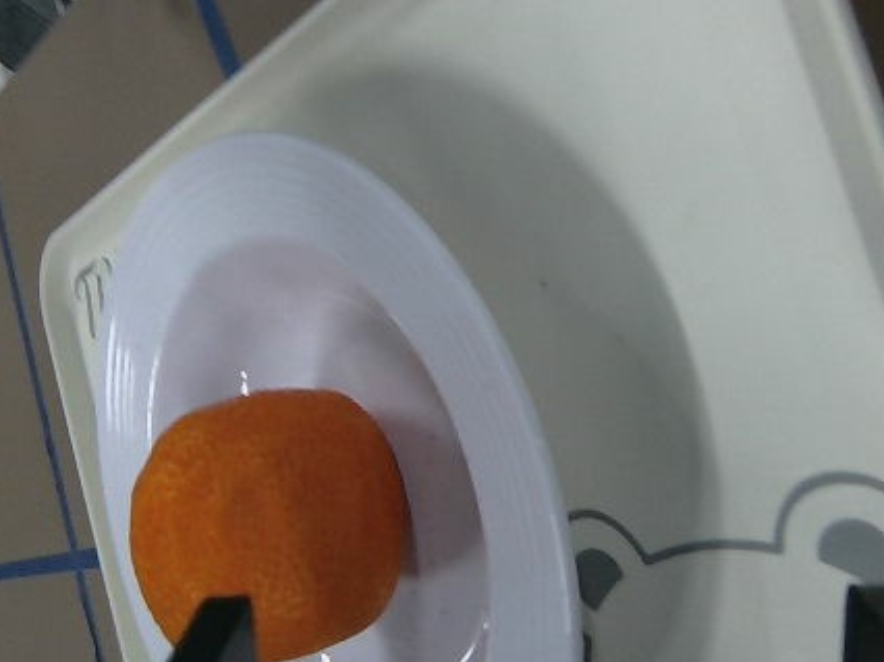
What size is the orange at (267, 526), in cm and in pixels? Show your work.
Physical size ≈ 7.2 cm
Edge pixels: (134, 556), (403, 496)
Size in the image = √((403 - 134)² + (556 - 496)²) = 276 px
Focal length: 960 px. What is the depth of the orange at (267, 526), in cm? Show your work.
Distance = focal length × physical size / size in the image = 960 × 7.2 / 276 = 25.0 cm
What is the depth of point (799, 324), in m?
0.191
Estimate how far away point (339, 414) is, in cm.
27.0
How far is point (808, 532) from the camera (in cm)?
19.5
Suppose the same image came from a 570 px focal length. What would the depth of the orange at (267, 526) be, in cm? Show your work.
Distance = focal length × physical size / size in the image = 570 × 7.2 / 276 = 14.9 cm
